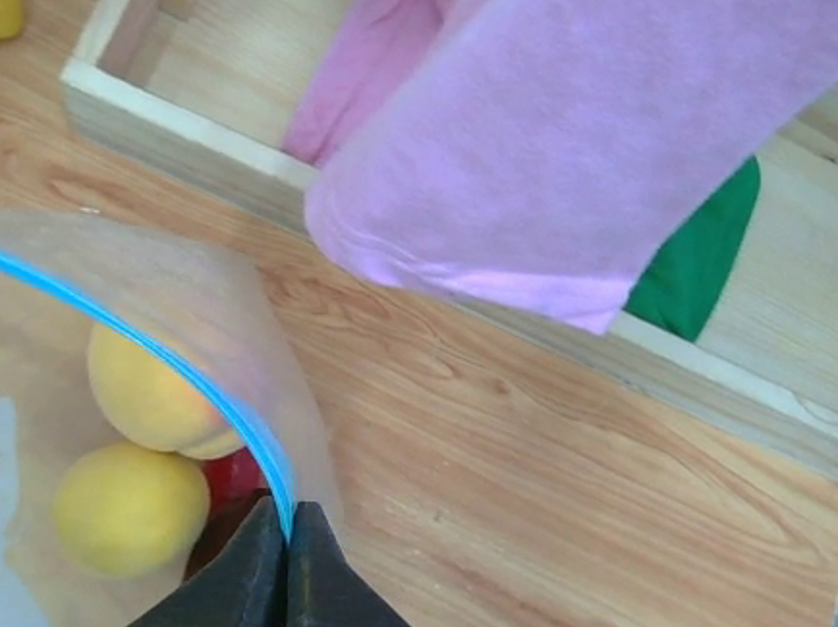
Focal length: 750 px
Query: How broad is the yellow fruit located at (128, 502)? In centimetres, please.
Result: roughly 6.3 centimetres
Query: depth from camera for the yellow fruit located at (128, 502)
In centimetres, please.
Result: roughly 31.4 centimetres
